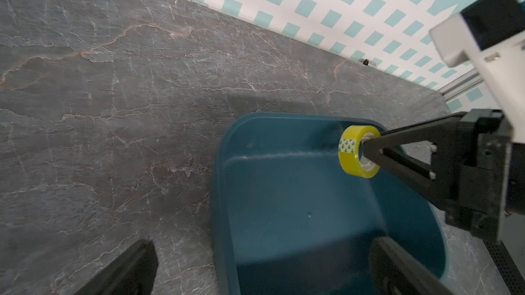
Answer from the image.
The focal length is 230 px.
(1) Does the end effector have to travel left to line up with the yellow-tinted tape roll at (355, 133)?
Solution: no
(2) Forward gap along the tool axis between gripper tips and the yellow-tinted tape roll at (355, 133)? [meters] No need to be exact.
Solution: 0.14 m
